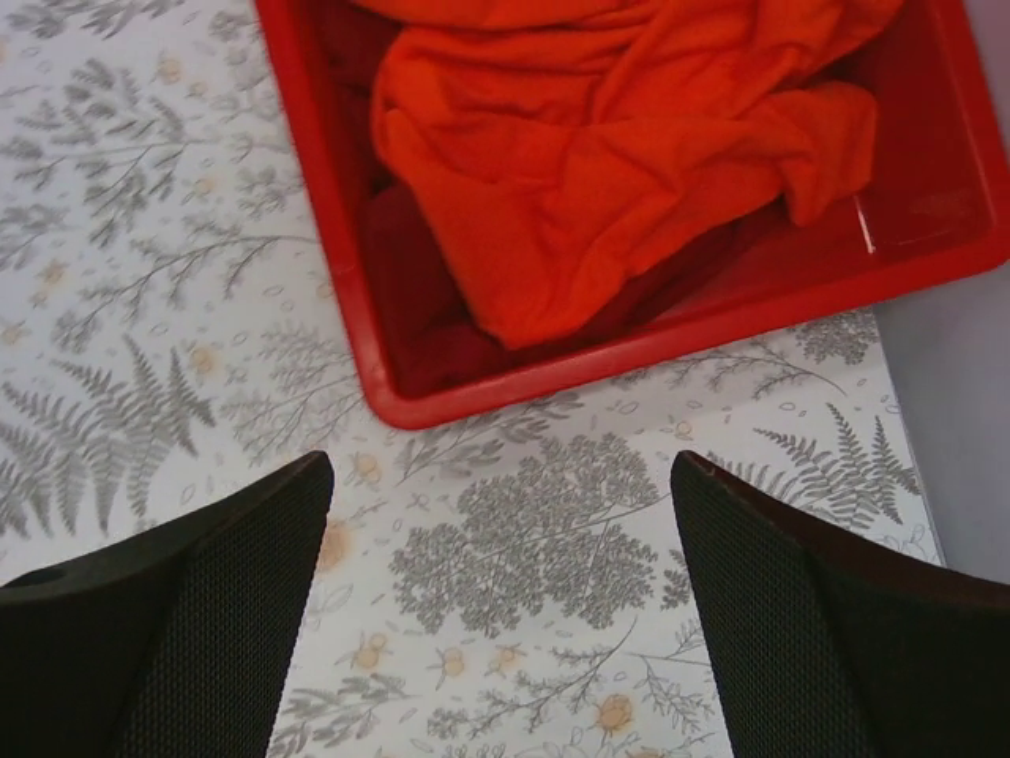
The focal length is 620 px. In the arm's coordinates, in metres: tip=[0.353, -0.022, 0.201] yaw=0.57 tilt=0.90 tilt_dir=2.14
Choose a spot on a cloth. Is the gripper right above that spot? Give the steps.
Cloth: pixel (570, 138)
Spot straight below the gripper: (505, 431)
Gap right in the image ≈ 0.031 m
Gap up in the image ≈ 0.144 m
Image right, in the arm's axes = (cos(yaw), sin(yaw)) = (cos(0.57), sin(0.57)) = (0.842, 0.540)
Image up, in the arm's axes = (-sin(yaw), cos(yaw)) = (-0.540, 0.842)
Move = gap right * image right + gap up * image up = 0.031 * (0.842, 0.540) + 0.144 * (-0.540, 0.842) = (-0.052, 0.138) m
Target = tip + move = (0.353, -0.022) + (-0.052, 0.138) = (0.301, 0.116) m
Distance to move = sqrt((-0.052)^2 + 0.138^2) = 0.147 m
Lined up (within 0.02 m)? 0.147 >= 0.02, so no
